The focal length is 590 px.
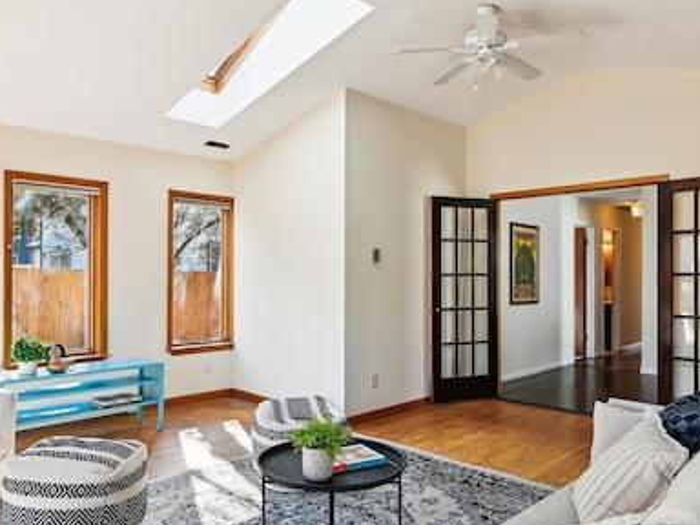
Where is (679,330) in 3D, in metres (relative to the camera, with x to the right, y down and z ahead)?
(2.71, 0.57, 4.97)

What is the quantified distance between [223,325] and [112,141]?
7.05ft

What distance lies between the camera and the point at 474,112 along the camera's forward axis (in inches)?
235

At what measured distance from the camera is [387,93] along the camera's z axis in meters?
5.23

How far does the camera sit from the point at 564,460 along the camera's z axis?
13.7 ft

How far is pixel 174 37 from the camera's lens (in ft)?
12.5

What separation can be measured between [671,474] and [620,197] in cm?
796

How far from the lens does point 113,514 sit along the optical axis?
2.54 m

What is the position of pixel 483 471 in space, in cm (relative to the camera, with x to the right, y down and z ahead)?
(87, 136, 387)

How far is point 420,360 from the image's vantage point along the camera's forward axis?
226 inches

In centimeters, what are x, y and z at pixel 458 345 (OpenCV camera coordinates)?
(109, 84, 602)

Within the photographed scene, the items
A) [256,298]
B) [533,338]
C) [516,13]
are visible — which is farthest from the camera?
[533,338]

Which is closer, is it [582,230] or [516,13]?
[516,13]

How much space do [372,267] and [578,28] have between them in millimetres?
2435

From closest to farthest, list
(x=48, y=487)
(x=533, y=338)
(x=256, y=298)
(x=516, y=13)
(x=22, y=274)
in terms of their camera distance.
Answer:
(x=48, y=487)
(x=516, y=13)
(x=22, y=274)
(x=256, y=298)
(x=533, y=338)

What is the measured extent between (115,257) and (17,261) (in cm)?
80

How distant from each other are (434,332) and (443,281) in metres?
0.52

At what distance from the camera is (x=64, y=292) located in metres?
5.09

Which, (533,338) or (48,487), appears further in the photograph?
(533,338)

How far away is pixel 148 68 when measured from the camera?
4132 mm

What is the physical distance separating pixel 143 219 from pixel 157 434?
1982mm

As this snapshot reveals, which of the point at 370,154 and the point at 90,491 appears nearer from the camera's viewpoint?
the point at 90,491

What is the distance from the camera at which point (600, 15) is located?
3983 mm
